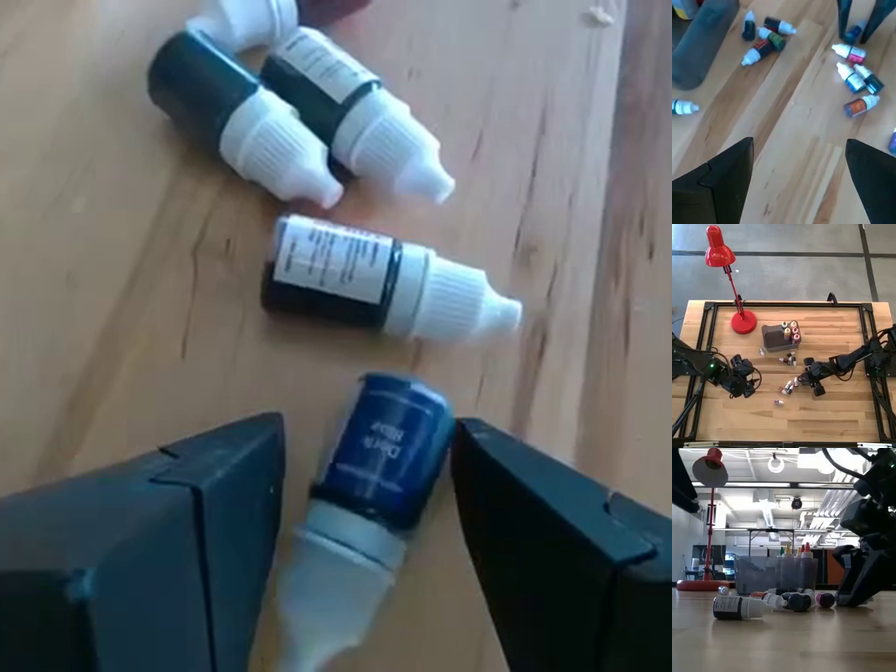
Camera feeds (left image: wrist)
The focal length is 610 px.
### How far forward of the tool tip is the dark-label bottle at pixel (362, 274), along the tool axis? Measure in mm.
7 mm

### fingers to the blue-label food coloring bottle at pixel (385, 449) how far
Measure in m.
0.014 m

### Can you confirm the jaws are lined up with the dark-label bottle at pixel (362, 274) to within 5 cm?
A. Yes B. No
A.

